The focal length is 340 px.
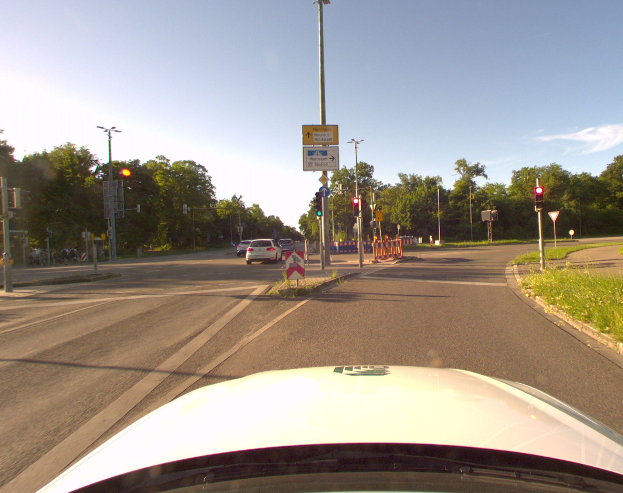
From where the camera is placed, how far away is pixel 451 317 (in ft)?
20.1

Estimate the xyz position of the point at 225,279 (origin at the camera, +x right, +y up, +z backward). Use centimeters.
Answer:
(-308, -120, -1318)

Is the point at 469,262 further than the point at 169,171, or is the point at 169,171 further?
the point at 169,171

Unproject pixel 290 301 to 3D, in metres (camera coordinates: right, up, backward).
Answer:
(-0.42, -1.25, -8.09)

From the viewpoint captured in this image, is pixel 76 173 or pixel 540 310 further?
pixel 76 173

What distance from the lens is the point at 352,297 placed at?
8.33 metres

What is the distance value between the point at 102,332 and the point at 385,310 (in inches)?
195

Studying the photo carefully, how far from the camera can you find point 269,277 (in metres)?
13.0

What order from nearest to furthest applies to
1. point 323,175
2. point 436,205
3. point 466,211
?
point 323,175
point 466,211
point 436,205

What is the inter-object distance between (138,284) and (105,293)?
2.01m

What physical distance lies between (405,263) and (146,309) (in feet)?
39.3

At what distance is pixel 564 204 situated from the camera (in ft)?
218

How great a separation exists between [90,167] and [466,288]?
68.3 meters

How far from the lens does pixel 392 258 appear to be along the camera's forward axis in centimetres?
1955

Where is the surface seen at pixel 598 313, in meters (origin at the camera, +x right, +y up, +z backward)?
(4.40, -1.03, -4.66)

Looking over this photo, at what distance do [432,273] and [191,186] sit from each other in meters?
70.6

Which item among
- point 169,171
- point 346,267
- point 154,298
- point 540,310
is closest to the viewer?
point 540,310

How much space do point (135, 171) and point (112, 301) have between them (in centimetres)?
6168

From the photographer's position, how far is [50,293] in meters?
11.3

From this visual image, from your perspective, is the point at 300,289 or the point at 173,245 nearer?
the point at 300,289

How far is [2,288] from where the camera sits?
1333 cm

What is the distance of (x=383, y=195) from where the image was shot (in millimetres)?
66535

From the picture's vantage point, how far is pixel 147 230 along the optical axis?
230ft
